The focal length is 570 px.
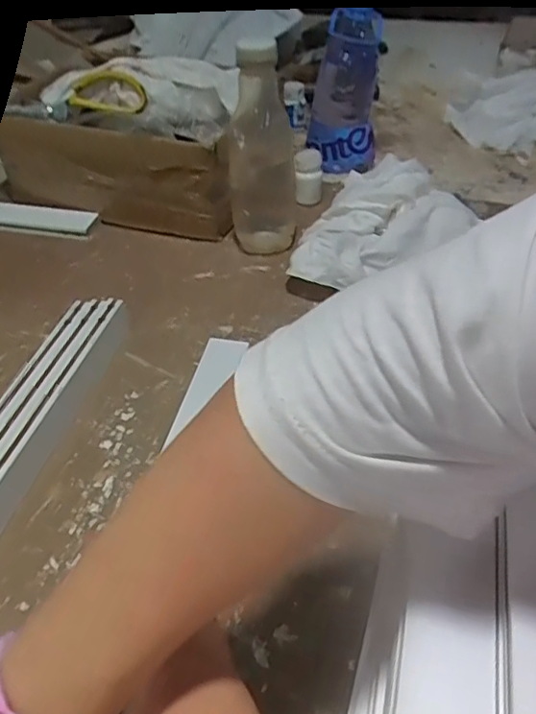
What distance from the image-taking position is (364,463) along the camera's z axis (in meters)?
0.208

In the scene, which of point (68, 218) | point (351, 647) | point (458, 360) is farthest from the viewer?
point (68, 218)

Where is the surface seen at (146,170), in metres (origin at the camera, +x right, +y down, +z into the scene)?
(-0.146, -0.225, 0.680)

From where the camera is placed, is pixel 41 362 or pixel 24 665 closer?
pixel 24 665

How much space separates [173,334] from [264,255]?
0.174 m

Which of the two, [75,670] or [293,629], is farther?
[293,629]

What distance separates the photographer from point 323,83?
2.715ft

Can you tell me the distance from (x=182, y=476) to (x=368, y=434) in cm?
7.3

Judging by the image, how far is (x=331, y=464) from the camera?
208mm

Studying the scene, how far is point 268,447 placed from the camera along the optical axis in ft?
0.689

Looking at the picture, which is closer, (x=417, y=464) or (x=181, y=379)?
(x=417, y=464)

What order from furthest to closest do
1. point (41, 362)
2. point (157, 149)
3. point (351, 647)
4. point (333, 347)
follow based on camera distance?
point (157, 149), point (41, 362), point (351, 647), point (333, 347)

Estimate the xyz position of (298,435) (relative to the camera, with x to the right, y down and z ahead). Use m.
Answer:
(0.011, 0.029, 0.207)

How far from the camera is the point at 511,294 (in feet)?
0.595

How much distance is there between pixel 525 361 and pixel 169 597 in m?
0.158

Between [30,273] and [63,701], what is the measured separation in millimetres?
540

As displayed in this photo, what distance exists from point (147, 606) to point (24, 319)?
0.469m

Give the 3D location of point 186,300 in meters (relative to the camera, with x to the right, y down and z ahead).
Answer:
(-0.092, -0.064, 0.639)

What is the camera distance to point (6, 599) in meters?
0.400

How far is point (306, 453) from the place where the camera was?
8.18 inches

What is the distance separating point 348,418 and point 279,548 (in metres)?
0.065

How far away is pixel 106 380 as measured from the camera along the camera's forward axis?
55.6 cm

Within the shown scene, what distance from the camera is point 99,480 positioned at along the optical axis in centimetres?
47.1
